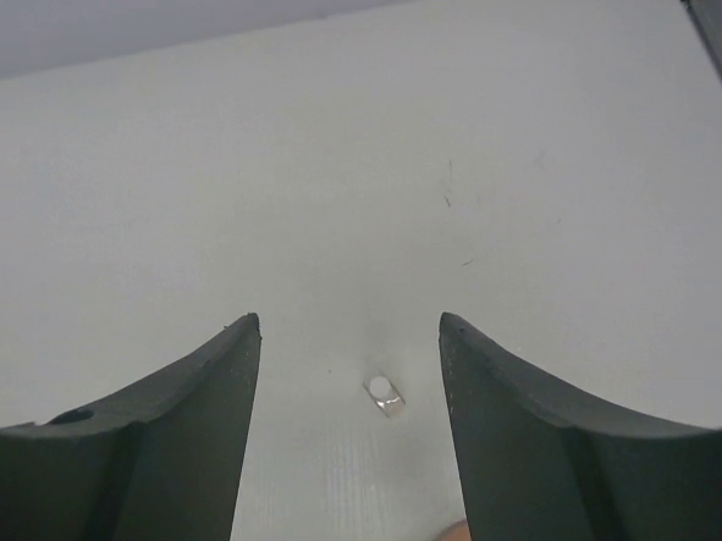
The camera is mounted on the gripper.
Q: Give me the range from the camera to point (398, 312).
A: about 43.5 centimeters
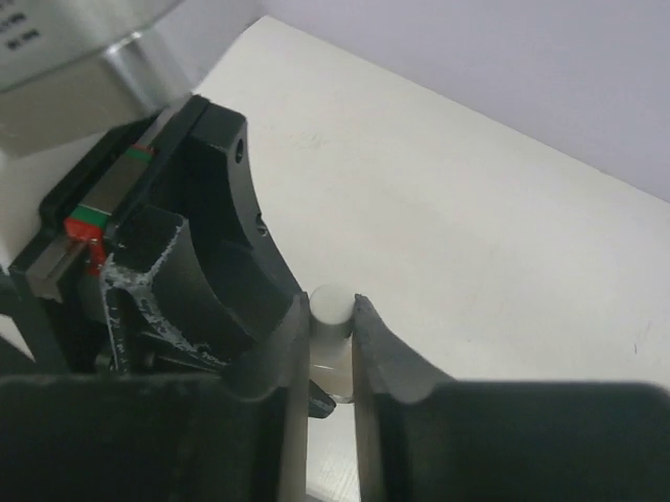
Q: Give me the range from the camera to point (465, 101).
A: about 72.3 centimeters
